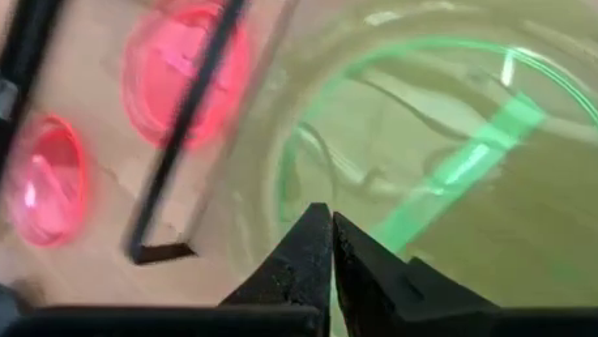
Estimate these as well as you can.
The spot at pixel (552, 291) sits thirteen centimetres from the camera.
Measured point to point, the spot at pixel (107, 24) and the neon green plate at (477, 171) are forty-five centimetres apart.
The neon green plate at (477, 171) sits fifteen centimetres from the camera.
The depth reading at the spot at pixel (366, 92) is sixteen centimetres.
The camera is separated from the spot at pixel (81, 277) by forty-seven centimetres.
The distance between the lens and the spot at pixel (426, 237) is fifteen centimetres.
